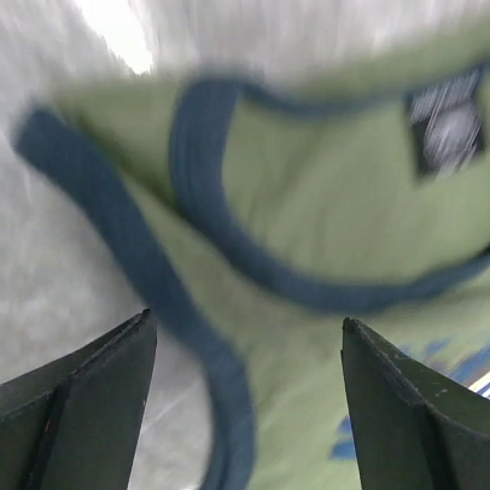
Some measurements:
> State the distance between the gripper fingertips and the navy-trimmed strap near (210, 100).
roughly 8.6 cm
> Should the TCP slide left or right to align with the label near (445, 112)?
right
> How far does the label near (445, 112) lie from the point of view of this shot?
roughly 21.6 cm
